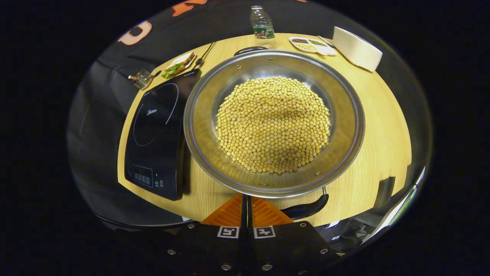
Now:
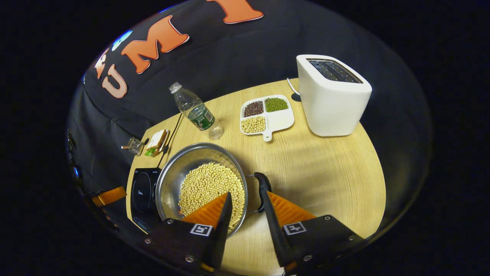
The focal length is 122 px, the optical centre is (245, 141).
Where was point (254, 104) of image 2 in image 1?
[299, 40]
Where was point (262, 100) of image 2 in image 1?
[305, 40]
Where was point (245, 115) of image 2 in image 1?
[294, 43]
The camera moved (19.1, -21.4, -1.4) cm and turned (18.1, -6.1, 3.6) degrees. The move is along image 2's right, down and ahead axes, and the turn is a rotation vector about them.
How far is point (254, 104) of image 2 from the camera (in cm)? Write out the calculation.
Same point in image 1: (299, 40)
Lens distortion: too large to triangulate
Depth by eye ≈ 40.2 cm
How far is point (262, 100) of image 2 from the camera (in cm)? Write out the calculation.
Same point in image 1: (305, 40)
Lens distortion: too large to triangulate
Depth by eye ≈ 39.9 cm
